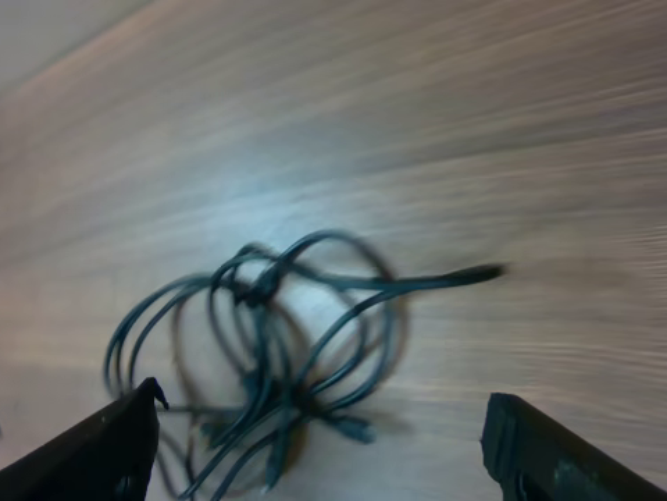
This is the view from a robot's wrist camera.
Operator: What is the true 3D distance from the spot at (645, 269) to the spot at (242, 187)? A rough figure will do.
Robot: Approx. 0.29 meters.
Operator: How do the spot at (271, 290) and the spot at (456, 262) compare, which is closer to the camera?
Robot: The spot at (456, 262).
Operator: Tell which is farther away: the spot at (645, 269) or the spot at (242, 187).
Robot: The spot at (242, 187).
